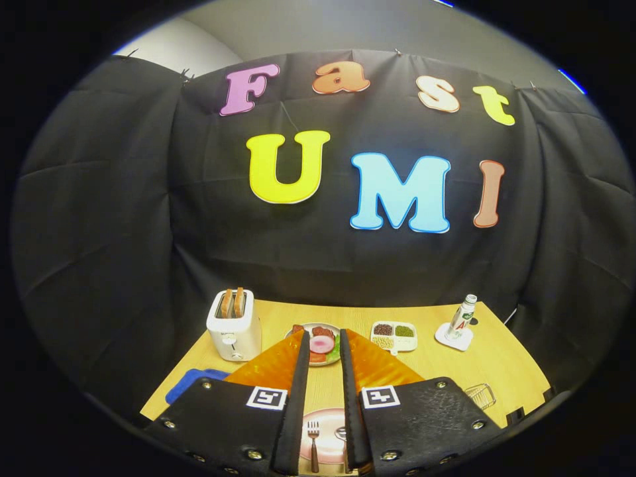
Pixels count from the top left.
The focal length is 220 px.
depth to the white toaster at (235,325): 0.452 m
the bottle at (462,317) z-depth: 0.543 m
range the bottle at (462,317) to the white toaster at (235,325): 0.668 m
